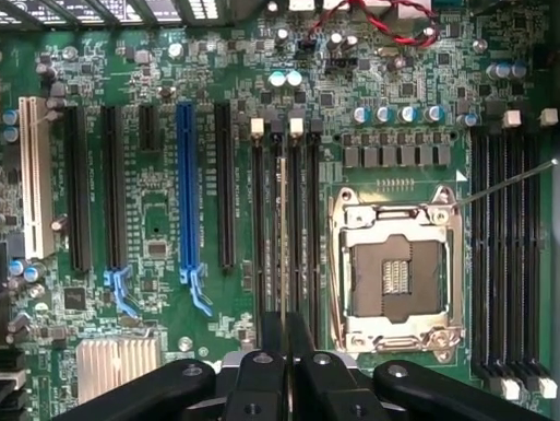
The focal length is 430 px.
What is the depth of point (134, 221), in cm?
24.2
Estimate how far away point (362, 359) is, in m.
0.246
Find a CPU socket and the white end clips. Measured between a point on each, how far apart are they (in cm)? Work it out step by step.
CPU socket: at (394, 268), depth ~ 24.4 cm
White end clips: at (258, 126), depth ~ 22.3 cm
Offset across the image ~ 11.1 cm
Depth offset = 24.4 - 22.3 = 2.1 cm
Straight-line distance = sqrt(offset across the image**2 + depth offset**2) = sqrt(11.1**2 + 2.1**2) = 11.3 cm
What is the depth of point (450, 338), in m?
0.245
